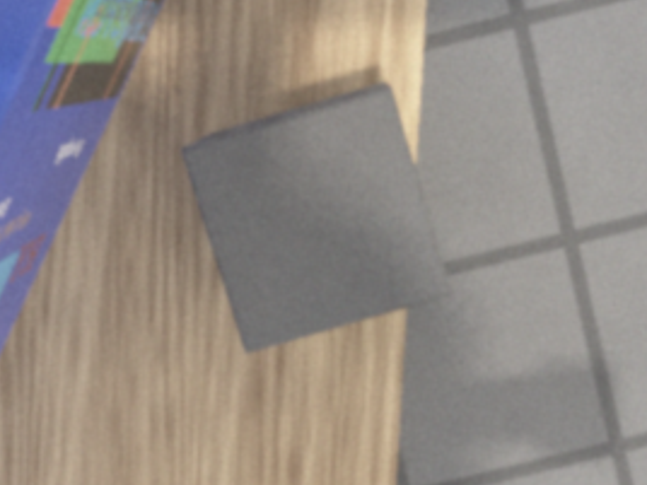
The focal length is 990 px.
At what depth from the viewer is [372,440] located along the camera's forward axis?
21.6 centimetres

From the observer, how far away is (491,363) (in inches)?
8.46

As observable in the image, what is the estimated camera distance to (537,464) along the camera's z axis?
0.219m

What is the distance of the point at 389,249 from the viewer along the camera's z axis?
17.0 centimetres

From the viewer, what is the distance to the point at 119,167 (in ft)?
0.679

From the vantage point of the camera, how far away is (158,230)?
0.209 metres

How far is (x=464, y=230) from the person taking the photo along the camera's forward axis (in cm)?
21.0

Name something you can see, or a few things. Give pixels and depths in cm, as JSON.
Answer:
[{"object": "block", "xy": [317, 218], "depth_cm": 17.0}]

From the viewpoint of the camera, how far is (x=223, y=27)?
0.660 ft
